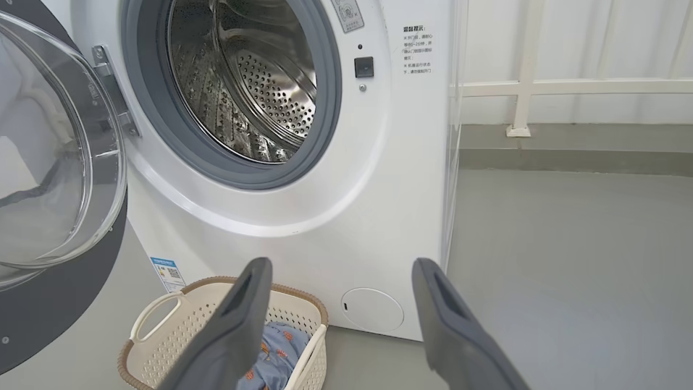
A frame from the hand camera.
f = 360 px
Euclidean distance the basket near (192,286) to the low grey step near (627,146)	115.8 cm
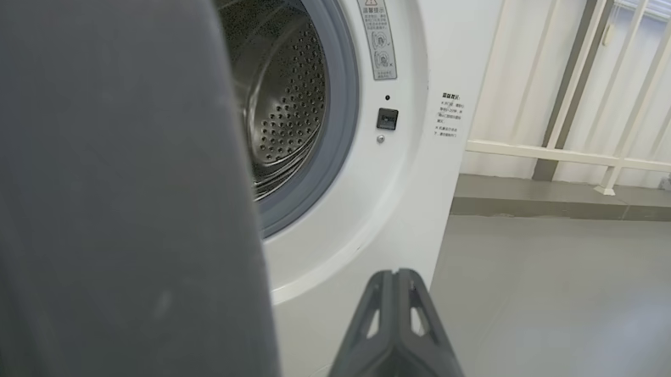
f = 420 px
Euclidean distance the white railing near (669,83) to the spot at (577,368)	131.2 cm
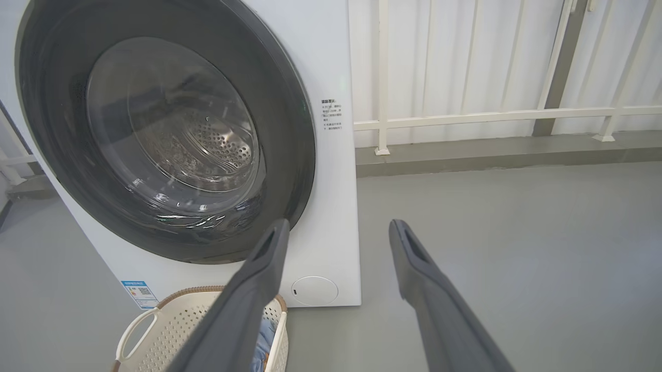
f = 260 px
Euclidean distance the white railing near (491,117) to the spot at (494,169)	24.2 cm
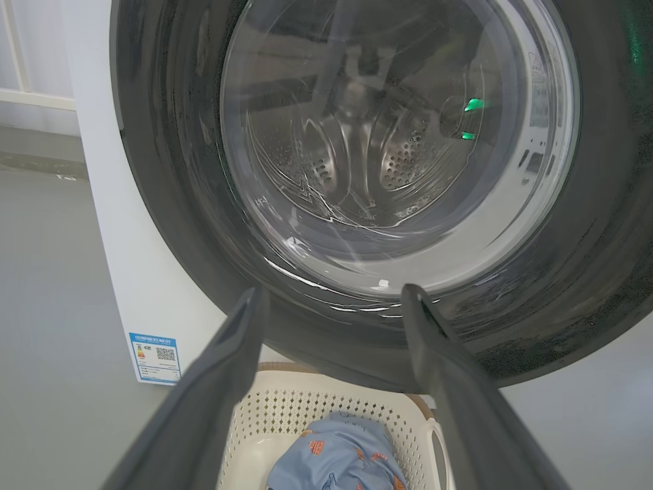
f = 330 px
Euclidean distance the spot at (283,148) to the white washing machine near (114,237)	22.8 cm
